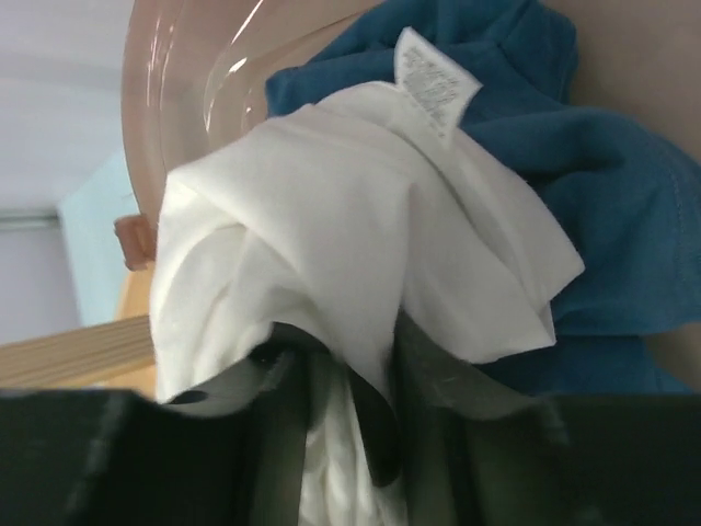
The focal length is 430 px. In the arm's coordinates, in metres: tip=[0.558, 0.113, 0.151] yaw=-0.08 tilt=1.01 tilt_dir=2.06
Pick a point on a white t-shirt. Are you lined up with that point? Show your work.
White t-shirt: at (329, 219)
Going straight down, the gripper lands at: (351, 314)
Error right in the image ≈ 0.017 m, after correcting for the viewing angle (in raw pixels, the point is left of the landing spot)
Error up in the image ≈ 0.032 m
Image right, in the arm's axes = (cos(yaw), sin(yaw)) = (cos(-0.08), sin(-0.08)) = (0.997, -0.080)
Image up, in the arm's axes = (-sin(yaw), cos(yaw)) = (0.080, 0.997)
Move = error right × image right + error up × image up = 0.017 × (0.997, -0.080) + 0.032 × (0.080, 0.997) = (0.020, 0.031) m
New position = tip + move = (0.558, 0.113) + (0.020, 0.031) = (0.578, 0.144) m
Distance to move = √(0.020² + 0.031²) = 0.037 m
Lined up (within 0.02 m)? 0.037 ≥ 0.02, so no
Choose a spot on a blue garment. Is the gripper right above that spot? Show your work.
Blue garment: at (592, 219)
Going straight down, the gripper lands at: (351, 314)
Error right in the image ≈ 0.066 m
Error up in the image ≈ 0.032 m
Image right, in the arm's axes = (cos(yaw), sin(yaw)) = (cos(-0.08), sin(-0.08)) = (0.997, -0.080)
Image up, in the arm's axes = (-sin(yaw), cos(yaw)) = (0.080, 0.997)
Move = error right × image right + error up × image up = 0.066 × (0.997, -0.080) + 0.032 × (0.080, 0.997) = (0.068, 0.027) m
New position = tip + move = (0.558, 0.113) + (0.068, 0.027) = (0.626, 0.140) m
Distance to move = √(0.068² + 0.027²) = 0.073 m
Lined up (within 0.02 m)? 0.073 ≥ 0.02, so no
